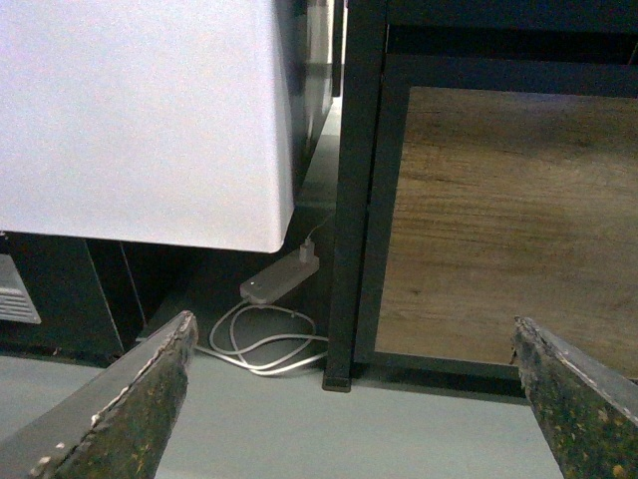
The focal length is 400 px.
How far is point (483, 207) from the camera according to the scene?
0.487 meters

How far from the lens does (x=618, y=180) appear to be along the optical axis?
44.9cm

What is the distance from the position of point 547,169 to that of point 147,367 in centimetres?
49.0

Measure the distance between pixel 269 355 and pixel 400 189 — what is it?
1.568 feet

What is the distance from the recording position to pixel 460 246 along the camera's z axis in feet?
1.716

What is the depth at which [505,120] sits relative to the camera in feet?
1.411

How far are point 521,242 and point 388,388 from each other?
38.7 centimetres

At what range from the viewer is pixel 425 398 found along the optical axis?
72.8 centimetres

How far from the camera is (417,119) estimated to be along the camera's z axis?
442 millimetres

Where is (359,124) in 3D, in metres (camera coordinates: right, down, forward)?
(0.047, -0.135, 0.452)

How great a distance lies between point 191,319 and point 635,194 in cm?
54.2

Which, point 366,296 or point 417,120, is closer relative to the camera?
point 417,120

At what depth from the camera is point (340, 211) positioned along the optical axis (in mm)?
522

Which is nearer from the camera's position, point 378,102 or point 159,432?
point 159,432

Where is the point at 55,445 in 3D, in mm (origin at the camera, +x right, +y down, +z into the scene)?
(-39, 30, 58)

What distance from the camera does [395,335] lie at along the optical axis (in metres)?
0.631

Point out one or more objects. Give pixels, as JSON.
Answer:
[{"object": "white power strip", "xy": [279, 278]}, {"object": "coiled white cable", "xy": [264, 344]}, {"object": "grey floor", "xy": [299, 428]}, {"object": "white cabinet", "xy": [140, 109]}]

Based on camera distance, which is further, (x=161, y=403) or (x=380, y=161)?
(x=380, y=161)
